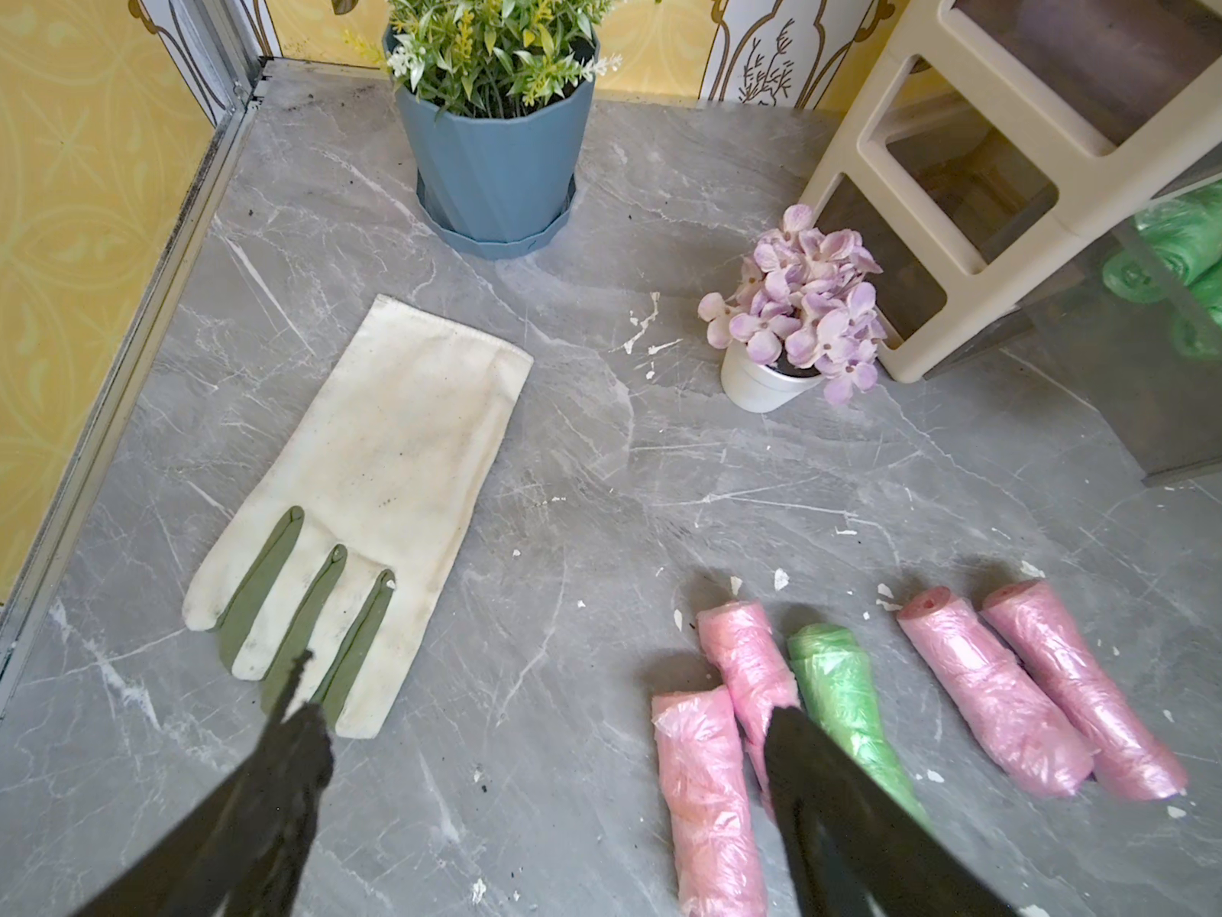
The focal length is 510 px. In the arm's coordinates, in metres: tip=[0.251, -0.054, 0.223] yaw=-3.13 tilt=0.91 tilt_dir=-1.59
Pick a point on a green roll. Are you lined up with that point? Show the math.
Green roll: at (835, 690)
Where the gripper would land if lowered vertically: (521, 712)
Offset right in the image ≈ 0.167 m
Offset up in the image ≈ 0.010 m
Image right, in the arm's axes = (cos(yaw), sin(yaw)) = (cos(-3.13), sin(-3.13)) = (-1.000, -0.012)
Image up, in the arm's axes = (-sin(yaw), cos(yaw)) = (0.012, -1.000)
Move = offset right × image right + offset up × image up = 0.167 × (-1.000, -0.012) + 0.010 × (0.012, -1.000) = (-0.167, -0.012) m
Target = tip + move = (0.251, -0.054) + (-0.167, -0.012) = (0.084, -0.066) m
Distance to move = √((-0.167)² + (-0.012)²) = 0.167 m
Lined up (within 0.02 m)? 0.167 ≥ 0.02, so no
